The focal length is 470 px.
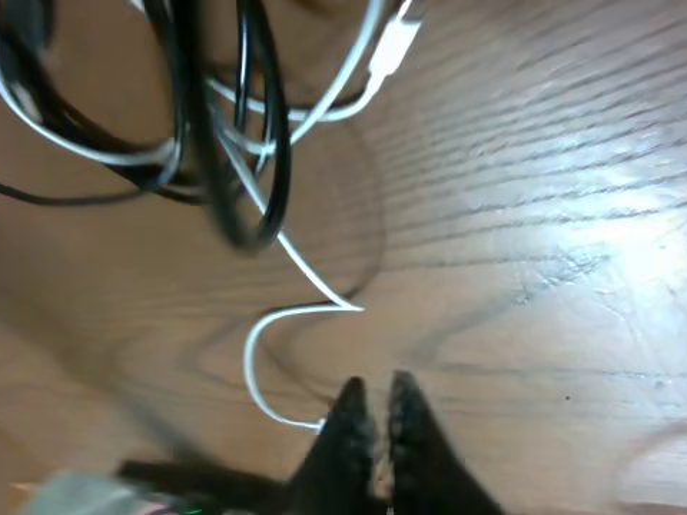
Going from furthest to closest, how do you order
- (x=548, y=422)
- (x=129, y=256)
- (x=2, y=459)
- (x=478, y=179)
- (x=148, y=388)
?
1. (x=2, y=459)
2. (x=148, y=388)
3. (x=129, y=256)
4. (x=548, y=422)
5. (x=478, y=179)

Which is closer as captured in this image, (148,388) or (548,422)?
(548,422)

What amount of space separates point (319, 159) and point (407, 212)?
0.039 m

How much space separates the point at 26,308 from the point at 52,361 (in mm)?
89

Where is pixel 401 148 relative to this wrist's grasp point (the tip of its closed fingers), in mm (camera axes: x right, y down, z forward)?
(15, -72, 64)

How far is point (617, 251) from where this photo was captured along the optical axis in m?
0.148

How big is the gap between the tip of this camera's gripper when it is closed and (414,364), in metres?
0.142

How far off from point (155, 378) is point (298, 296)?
8.45 inches

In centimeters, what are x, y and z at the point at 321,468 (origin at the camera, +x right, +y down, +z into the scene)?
(-0.3, 2.8, 6.1)

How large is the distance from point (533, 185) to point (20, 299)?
0.412 meters

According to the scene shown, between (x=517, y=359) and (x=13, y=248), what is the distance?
0.340 m

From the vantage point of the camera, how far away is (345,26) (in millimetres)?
140

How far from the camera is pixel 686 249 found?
0.454 ft

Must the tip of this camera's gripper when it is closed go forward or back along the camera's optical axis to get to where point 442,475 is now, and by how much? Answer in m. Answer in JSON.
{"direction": "back", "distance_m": 0.037}

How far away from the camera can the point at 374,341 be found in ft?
0.768

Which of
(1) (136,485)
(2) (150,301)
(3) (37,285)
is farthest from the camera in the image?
(1) (136,485)

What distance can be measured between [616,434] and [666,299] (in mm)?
86

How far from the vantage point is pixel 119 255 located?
0.930ft

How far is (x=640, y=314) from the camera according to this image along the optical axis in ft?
0.523

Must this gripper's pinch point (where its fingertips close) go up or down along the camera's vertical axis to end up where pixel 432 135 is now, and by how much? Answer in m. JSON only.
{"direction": "up", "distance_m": 0.074}

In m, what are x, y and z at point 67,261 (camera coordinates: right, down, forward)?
(-0.181, 0.002, 0.314)

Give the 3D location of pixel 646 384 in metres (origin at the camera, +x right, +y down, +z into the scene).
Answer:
(0.122, 0.051, 0.179)

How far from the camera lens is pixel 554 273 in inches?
6.48

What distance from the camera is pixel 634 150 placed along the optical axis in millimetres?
127

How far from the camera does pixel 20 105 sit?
222 mm

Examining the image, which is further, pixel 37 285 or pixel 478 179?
pixel 37 285

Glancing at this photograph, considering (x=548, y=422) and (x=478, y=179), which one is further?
(x=548, y=422)
